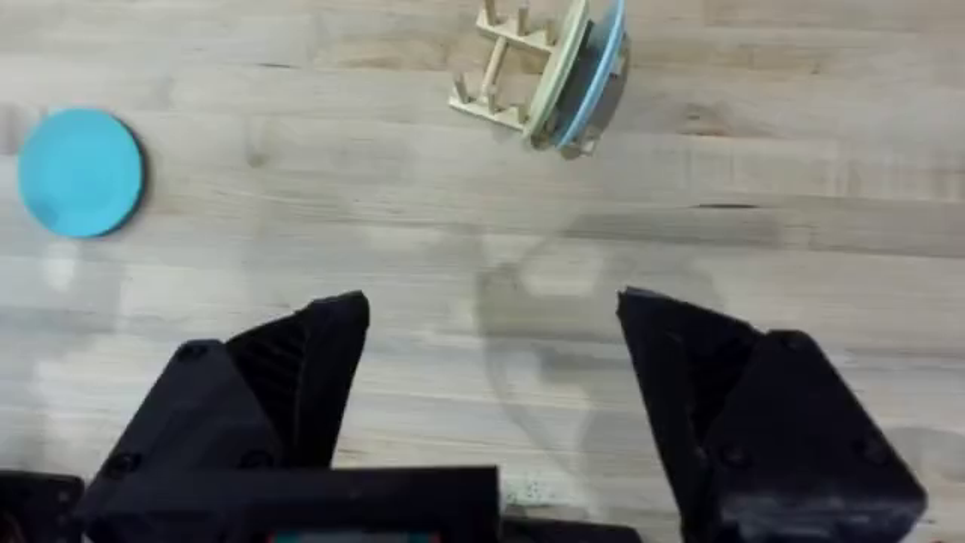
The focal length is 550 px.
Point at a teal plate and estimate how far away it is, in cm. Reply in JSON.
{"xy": [79, 171], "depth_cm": 49.2}
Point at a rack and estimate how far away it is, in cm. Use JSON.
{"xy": [505, 76], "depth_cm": 46.9}
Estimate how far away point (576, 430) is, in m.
0.471
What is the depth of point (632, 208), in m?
0.465
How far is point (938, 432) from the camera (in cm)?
45.2
